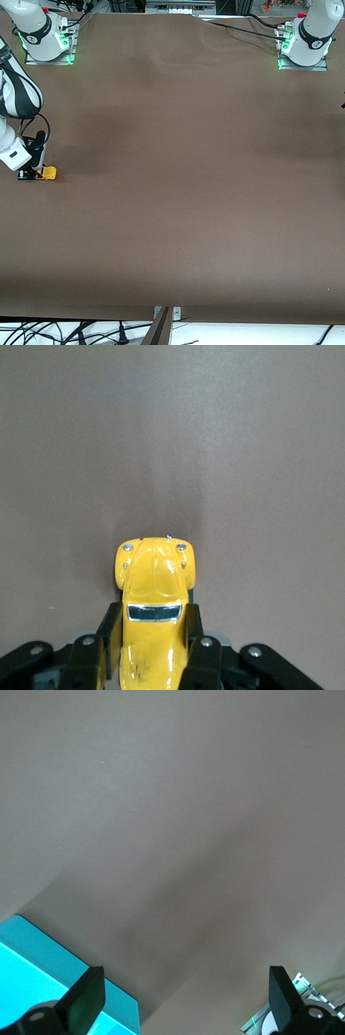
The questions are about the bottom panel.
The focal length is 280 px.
Query: what's the side-to-side gap from the fingers to the blue tray at column 23, row 956
Answer in a sentence.
Result: It's 0.267 m to the left.
Query: Along the gripper's forward direction, how far do the fingertips have left to the blue tray at column 23, row 956? Answer in a sentence.
Result: I'd say 0.248 m.
